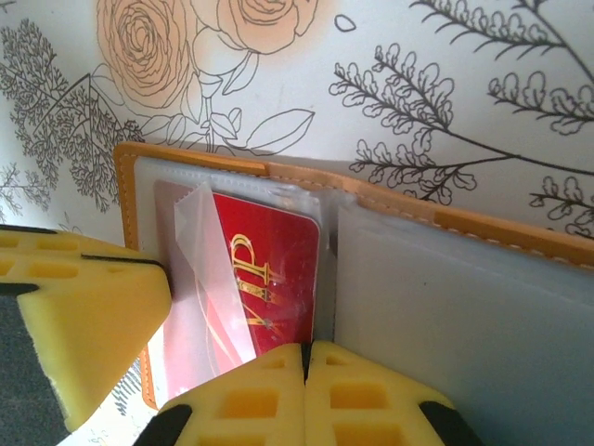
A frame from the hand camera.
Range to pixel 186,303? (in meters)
Estimated at 0.11 m.
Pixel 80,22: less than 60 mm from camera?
nope
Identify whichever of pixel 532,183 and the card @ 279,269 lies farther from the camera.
Probably the card @ 279,269.
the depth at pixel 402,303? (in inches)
Around 3 in.
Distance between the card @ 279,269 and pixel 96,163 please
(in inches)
I'd say 3 in.
